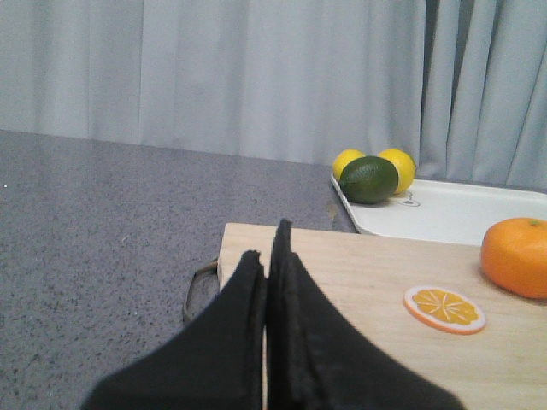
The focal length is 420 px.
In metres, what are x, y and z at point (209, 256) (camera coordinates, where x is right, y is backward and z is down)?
(-0.059, -0.383, 0.064)

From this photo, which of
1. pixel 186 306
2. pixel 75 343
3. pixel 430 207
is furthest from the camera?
pixel 430 207

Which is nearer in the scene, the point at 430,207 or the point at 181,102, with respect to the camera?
the point at 430,207

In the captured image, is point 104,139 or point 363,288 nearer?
point 363,288

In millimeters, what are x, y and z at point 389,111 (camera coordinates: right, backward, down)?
(210, -768, -136)

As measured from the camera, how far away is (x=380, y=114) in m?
0.772

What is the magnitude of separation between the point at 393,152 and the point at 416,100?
16.4 cm

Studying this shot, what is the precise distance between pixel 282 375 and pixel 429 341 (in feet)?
0.748

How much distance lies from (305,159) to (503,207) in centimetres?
33.6

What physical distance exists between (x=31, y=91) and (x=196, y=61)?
0.286 metres

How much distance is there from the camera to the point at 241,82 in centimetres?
74.0

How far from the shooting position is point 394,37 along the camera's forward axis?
72.7cm

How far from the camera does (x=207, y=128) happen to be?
0.761 metres

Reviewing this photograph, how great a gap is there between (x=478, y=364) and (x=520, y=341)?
0.052 m

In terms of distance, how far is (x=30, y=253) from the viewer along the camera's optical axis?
35.3cm

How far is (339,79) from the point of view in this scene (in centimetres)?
74.5

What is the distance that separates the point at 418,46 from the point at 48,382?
27.54 inches

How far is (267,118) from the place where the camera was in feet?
2.500

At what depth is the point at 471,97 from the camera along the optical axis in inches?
30.04

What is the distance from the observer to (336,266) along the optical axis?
0.360 metres

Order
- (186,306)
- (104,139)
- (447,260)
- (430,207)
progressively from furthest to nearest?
(104,139) → (430,207) → (447,260) → (186,306)

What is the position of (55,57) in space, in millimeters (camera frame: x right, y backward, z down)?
(-366, -707, -215)
